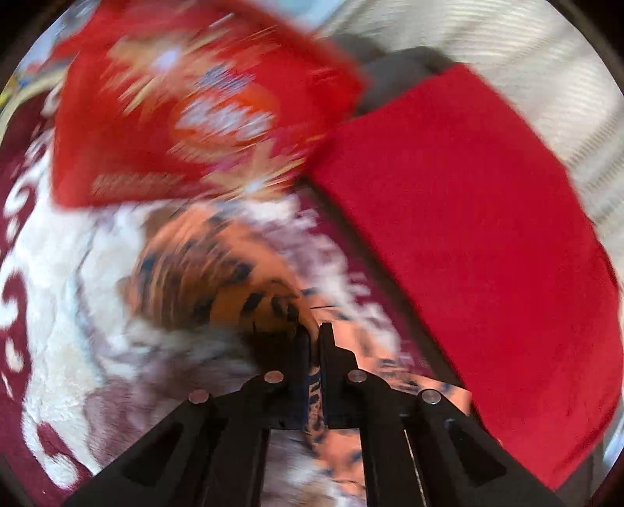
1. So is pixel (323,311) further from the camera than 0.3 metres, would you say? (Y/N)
N
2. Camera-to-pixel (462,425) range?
0.043 metres
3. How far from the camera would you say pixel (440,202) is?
0.293 metres
